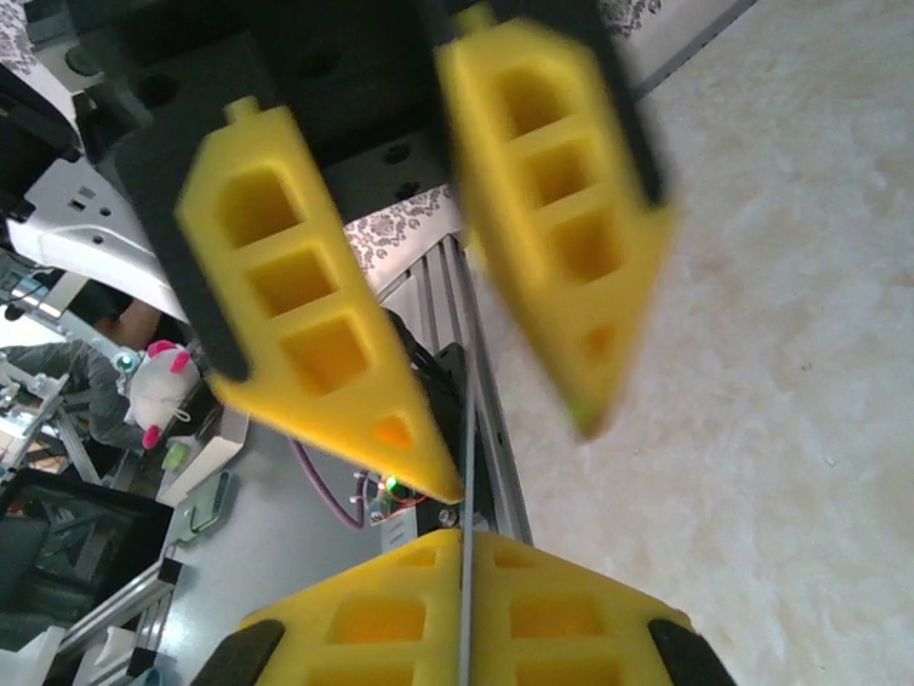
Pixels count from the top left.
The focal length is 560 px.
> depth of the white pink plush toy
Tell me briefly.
Roughly 30.8 in.
